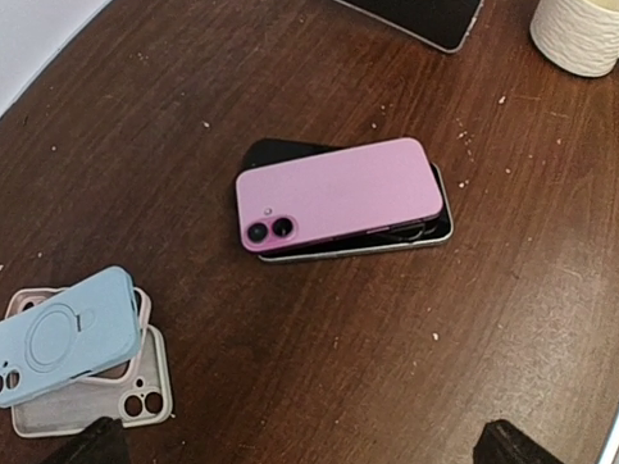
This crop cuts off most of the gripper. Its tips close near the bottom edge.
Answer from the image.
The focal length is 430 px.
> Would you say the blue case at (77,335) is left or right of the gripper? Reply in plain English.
Horizontally, the blue case at (77,335) is offset from the gripper to the left.
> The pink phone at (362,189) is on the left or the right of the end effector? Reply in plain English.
With respect to the fingers, the pink phone at (362,189) is located on the right.
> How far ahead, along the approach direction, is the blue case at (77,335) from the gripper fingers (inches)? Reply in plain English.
The remaining forward travel before the fingers are even with the blue case at (77,335) is 6.1 inches.
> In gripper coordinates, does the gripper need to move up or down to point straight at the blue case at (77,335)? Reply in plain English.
For pointing at the blue case at (77,335), the required vertical shift in the gripper's frame is down.
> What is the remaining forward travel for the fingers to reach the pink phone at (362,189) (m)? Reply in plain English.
Looking down the gripper's axis, the fingertips are behind the pink phone at (362,189) by 0.229 meters.
